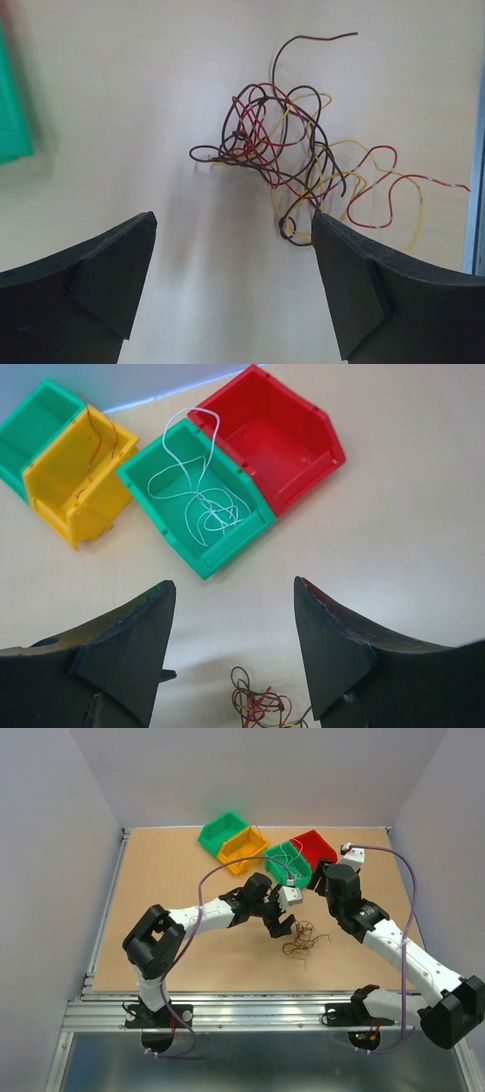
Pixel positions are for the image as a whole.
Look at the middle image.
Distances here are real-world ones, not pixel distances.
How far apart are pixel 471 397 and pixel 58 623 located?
0.66 meters

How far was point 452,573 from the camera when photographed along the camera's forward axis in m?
0.34

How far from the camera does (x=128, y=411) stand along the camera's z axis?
0.54m

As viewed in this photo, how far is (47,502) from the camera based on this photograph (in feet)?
1.52

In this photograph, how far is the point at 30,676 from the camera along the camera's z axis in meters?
0.05

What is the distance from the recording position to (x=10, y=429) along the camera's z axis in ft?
1.57

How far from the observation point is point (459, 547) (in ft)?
1.15

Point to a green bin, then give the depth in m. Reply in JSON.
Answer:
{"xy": [228, 550], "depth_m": 0.366}

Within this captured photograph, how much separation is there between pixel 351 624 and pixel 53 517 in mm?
465

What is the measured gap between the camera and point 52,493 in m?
0.47

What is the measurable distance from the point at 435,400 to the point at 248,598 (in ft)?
1.27

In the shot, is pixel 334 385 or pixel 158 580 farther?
pixel 334 385

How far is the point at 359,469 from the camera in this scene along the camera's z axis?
410mm

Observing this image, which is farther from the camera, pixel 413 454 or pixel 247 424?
pixel 247 424

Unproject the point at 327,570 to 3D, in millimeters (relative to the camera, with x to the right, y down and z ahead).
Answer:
(105, 27, 373)

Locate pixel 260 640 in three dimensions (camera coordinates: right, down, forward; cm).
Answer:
(2.0, 11.2, 36.0)

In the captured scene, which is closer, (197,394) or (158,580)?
(158,580)

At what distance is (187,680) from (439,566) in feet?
1.09
